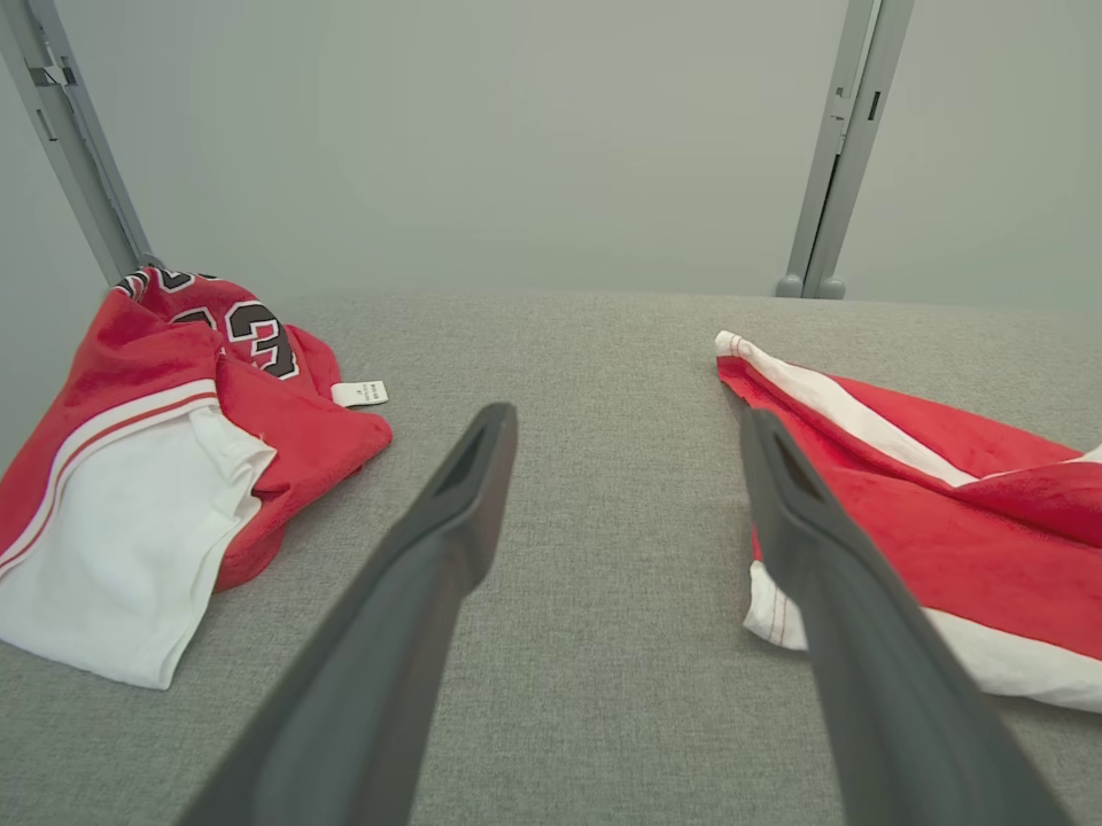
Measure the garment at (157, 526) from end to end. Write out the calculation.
Real span: about 22.4 cm
Edge pixels: (78, 667), (276, 317)
Apparent span = sqrt((276 - 78)^2 + (667 - 317)^2) = 402 px
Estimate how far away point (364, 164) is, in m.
0.755
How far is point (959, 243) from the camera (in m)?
0.822
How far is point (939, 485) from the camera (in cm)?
27.9
